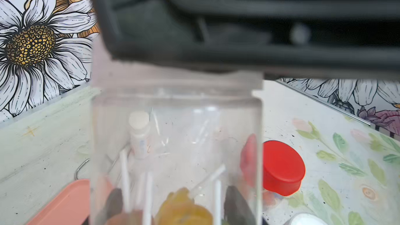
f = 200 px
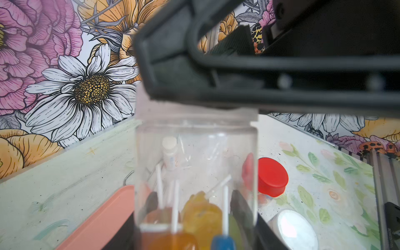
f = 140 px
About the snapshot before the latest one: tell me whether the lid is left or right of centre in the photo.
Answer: Right
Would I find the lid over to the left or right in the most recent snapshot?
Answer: Right
